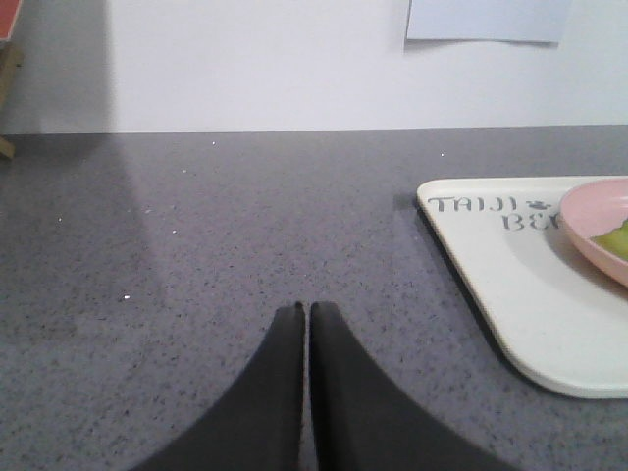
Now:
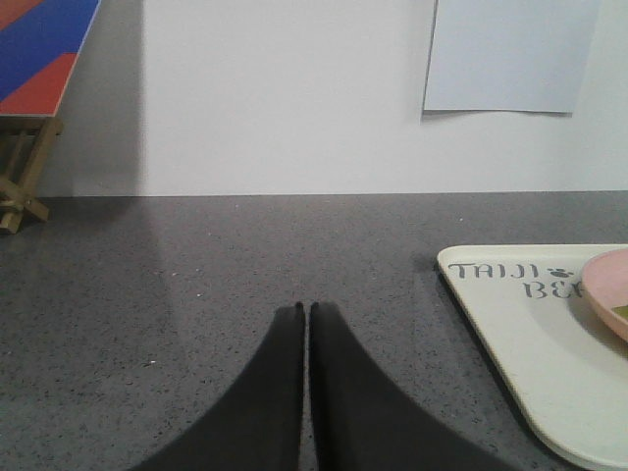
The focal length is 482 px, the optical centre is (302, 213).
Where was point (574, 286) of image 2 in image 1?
[552, 217]
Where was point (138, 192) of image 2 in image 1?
[110, 129]
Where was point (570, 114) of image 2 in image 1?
[556, 44]
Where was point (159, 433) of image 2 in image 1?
[133, 366]
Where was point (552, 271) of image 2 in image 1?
[531, 203]
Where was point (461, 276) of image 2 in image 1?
[440, 209]
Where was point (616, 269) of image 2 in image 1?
[595, 200]
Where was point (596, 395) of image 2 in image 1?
[569, 322]
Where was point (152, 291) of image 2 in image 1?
[125, 229]
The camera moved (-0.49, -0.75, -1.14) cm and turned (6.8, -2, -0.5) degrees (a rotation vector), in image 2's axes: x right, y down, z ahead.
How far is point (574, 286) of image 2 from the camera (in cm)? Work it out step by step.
Same point in image 1: (552, 217)
Lens distortion: small
Corrected for the turn = (552, 217) rotated by (-6.8, 2, 0.5) degrees = (576, 278)
Disparity in y = 278 − 286 = -8 px, too small to triangulate
Depth ≈ 41.6 cm
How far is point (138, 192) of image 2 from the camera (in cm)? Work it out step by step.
Same point in image 1: (110, 129)
Lens distortion: small
Corrected for the turn = (110, 129) rotated by (-6.8, 2, 0.5) degrees = (132, 186)
Disparity in x = 132 − 138 = -6 px, too small to triangulate
Depth ≈ 70.2 cm
